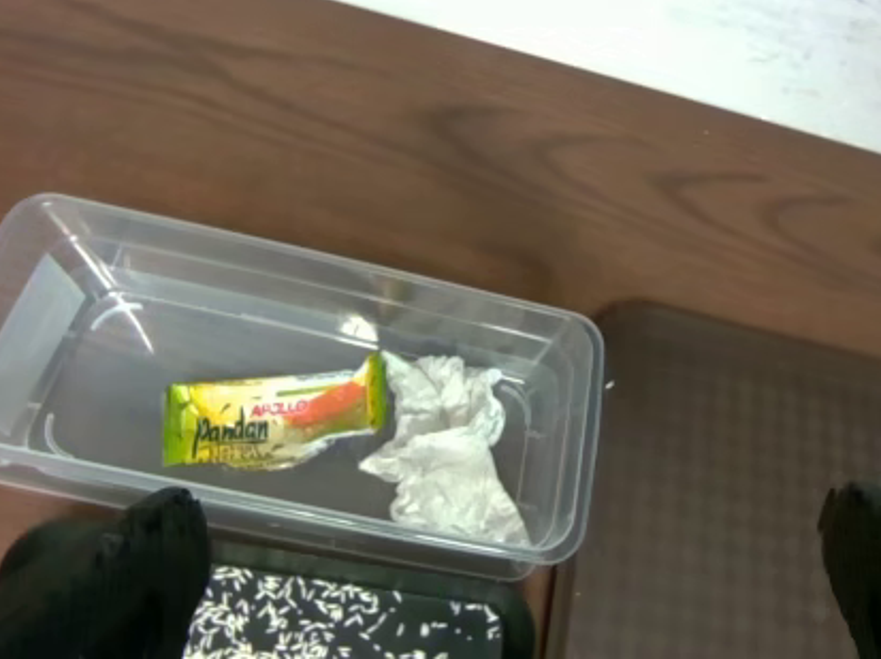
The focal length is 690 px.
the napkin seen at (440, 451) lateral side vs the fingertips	left
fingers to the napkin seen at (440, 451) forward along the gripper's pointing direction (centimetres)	24
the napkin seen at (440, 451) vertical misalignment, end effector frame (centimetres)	20 down
